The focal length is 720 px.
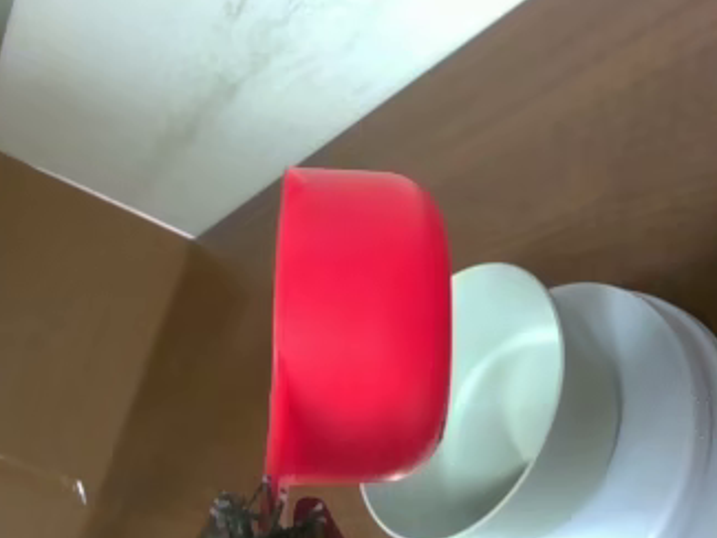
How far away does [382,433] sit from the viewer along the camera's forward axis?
0.095 meters

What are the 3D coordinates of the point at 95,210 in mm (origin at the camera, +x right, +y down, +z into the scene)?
(-406, -90, 1071)

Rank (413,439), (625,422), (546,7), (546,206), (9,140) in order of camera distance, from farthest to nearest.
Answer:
(9,140) → (546,7) → (546,206) → (625,422) → (413,439)

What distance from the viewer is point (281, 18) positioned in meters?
0.661

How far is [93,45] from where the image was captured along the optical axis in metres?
0.756

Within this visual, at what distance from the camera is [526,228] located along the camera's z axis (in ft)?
1.479

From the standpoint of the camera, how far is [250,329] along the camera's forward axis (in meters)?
0.754

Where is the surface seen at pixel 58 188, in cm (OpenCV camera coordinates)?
(-45.7, -12.3, 104.9)

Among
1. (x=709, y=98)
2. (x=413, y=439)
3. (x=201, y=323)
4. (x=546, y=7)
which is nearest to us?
(x=413, y=439)

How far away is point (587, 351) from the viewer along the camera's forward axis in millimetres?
282

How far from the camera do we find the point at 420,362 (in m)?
0.095

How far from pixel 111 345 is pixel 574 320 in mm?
861

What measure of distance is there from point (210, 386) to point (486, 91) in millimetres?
433

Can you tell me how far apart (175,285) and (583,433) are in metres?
0.914

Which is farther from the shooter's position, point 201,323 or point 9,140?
point 9,140

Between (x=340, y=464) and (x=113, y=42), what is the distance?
2.473ft

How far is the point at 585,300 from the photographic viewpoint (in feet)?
1.063

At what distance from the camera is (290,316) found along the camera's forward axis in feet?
0.308

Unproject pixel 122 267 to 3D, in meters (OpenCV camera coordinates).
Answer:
(-0.362, -0.002, 1.067)

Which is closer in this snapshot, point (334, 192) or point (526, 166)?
point (334, 192)

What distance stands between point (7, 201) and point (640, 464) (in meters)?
0.971

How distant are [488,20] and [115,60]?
410 mm
